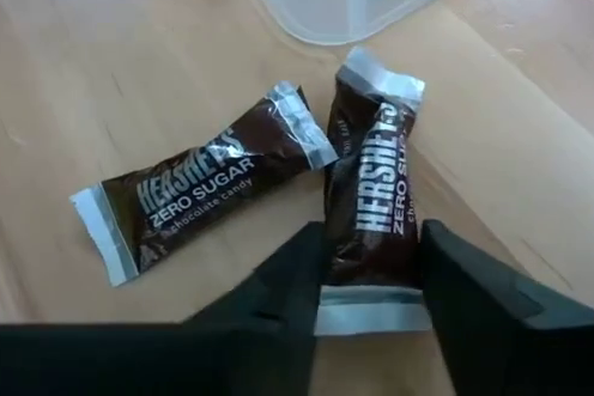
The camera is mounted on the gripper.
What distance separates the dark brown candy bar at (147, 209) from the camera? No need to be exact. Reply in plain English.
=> The dark brown candy bar at (147, 209) lies at roughly 109 mm from the camera.
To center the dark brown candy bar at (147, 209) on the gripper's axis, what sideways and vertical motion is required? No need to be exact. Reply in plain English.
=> For a straight-on approach to the dark brown candy bar at (147, 209), shift the end effector 66 mm to the left and 9 mm up.
